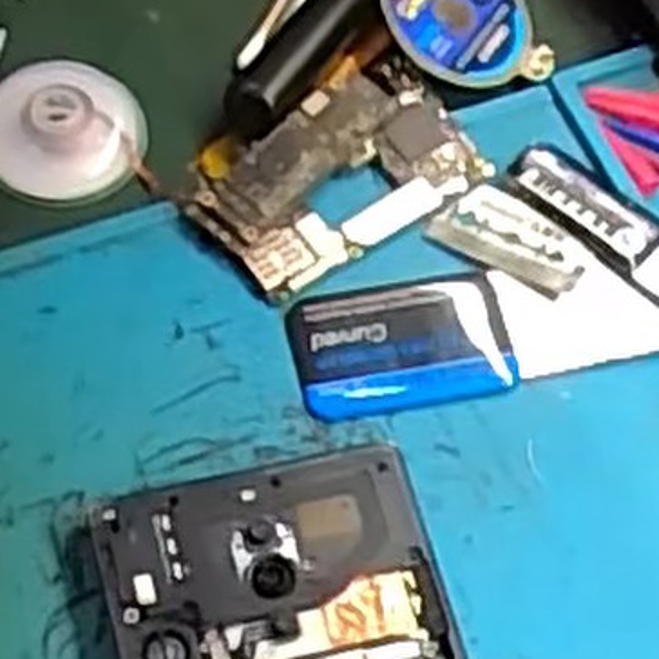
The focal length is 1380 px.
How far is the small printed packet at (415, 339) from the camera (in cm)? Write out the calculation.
Edge pixels: (294, 366), (507, 331)
True size: about 5.4 cm
Apparent size = sqrt((507 - 294)^2 + (366 - 331)^2) = 216 px
Distance from the camera = focal length * true size / apparent size = 1380 * 5.4 / 216 = 34.5 cm
